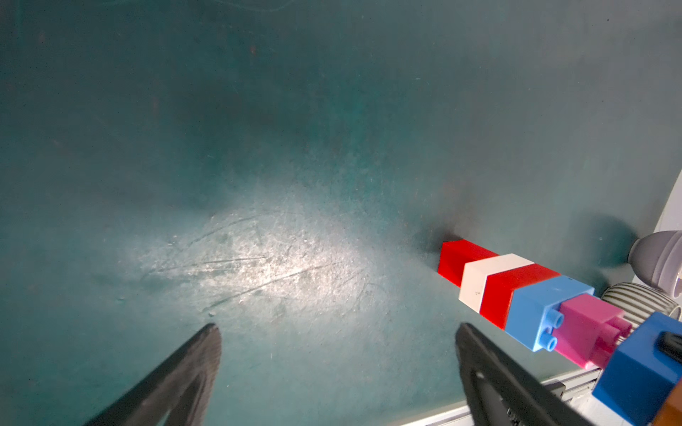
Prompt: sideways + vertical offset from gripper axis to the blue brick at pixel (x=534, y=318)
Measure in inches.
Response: Move the gripper 5.0 inches to the right and 1.7 inches down.

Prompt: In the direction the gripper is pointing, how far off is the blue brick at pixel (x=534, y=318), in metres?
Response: That'd be 0.046 metres.

